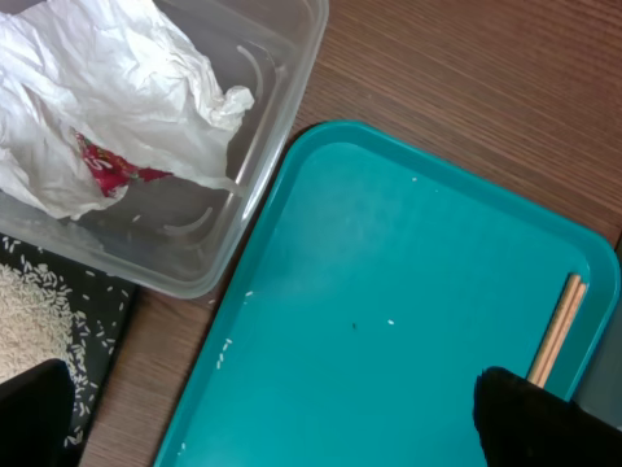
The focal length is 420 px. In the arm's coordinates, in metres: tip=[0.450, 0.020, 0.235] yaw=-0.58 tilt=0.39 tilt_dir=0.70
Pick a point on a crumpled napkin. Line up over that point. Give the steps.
Crumpled napkin: at (106, 90)
Going straight down, the gripper lands at: (241, 255)
Error right in the image ~ -0.089 m
Error up in the image ~ 0.112 m
Image right, in the arm's axes = (cos(yaw), sin(yaw)) = (cos(-0.58), sin(-0.58)) = (0.836, -0.548)
Image up, in the arm's axes = (-sin(yaw), cos(yaw)) = (0.548, 0.836)
Move = error right * image right + error up * image up = -0.089 * (0.836, -0.548) + 0.112 * (0.548, 0.836) = (-0.013, 0.142) m
Goal = tip + move = (0.450, 0.020) + (-0.013, 0.142) = (0.437, 0.162) m
Distance to move = sqrt((-0.013)**2 + 0.142**2) = 0.143 m
Lined up before moving (within 0.02 m)? 0.143 >= 0.02, so no
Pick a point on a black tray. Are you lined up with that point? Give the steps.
Black tray: at (100, 339)
Going straight down, the gripper lands at: (241, 255)
Error right in the image ~ -0.108 m
Error up in the image ~ -0.066 m
Image right, in the arm's axes = (cos(yaw), sin(yaw)) = (cos(-0.58), sin(-0.58)) = (0.836, -0.548)
Image up, in the arm's axes = (-sin(yaw), cos(yaw)) = (0.548, 0.836)
Move = error right * image right + error up * image up = -0.108 * (0.836, -0.548) + (-0.066) * (0.548, 0.836) = (-0.126, 0.004) m
Goal = tip + move = (0.450, 0.020) + (-0.126, 0.004) = (0.324, 0.024) m
Distance to move = sqrt((-0.126)**2 + 0.004**2) = 0.126 m
Lined up (within 0.02 m)? 0.126 >= 0.02, so no
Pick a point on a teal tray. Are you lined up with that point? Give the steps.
Teal tray: at (404, 286)
Going straight down, the gripper lands at: (241, 255)
Error right in the image ~ 0.133 m
Error up in the image ~ -0.026 m
Image right, in the arm's axes = (cos(yaw), sin(yaw)) = (cos(-0.58), sin(-0.58)) = (0.836, -0.548)
Image up, in the arm's axes = (-sin(yaw), cos(yaw)) = (0.548, 0.836)
Move = error right * image right + error up * image up = 0.133 * (0.836, -0.548) + (-0.026) * (0.548, 0.836) = (0.097, -0.095) m
Goal = tip + move = (0.450, 0.020) + (0.097, -0.095) = (0.547, -0.075) m
Distance to move = sqrt(0.097**2 + (-0.095)**2) = 0.136 m
Lined up (within 0.02 m)? 0.136 >= 0.02, so no
